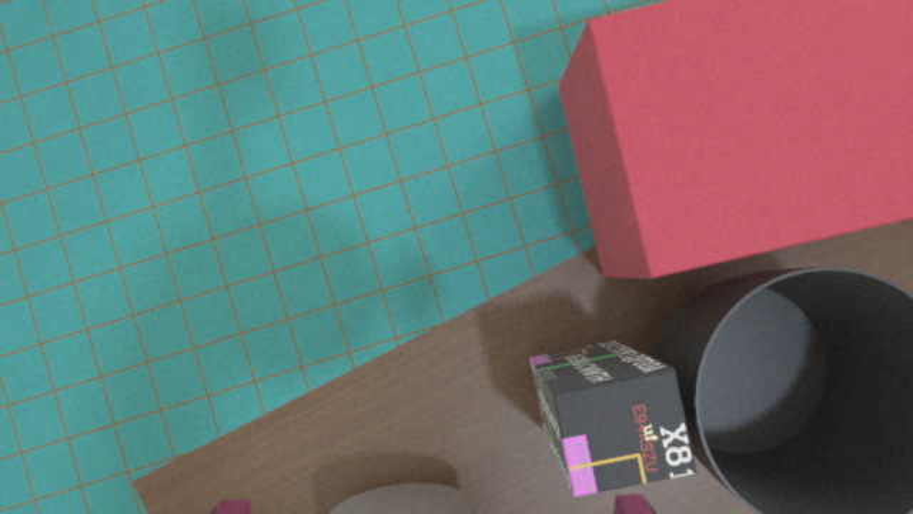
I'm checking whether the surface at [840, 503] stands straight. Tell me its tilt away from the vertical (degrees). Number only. 2
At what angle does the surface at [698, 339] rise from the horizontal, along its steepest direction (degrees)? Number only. 89
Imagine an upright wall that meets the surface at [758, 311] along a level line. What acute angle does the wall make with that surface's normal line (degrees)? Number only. 0
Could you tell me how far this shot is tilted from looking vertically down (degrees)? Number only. 2
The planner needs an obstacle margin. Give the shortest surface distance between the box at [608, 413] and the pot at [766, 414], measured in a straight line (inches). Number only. 0.3
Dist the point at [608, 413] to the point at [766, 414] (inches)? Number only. 5.6
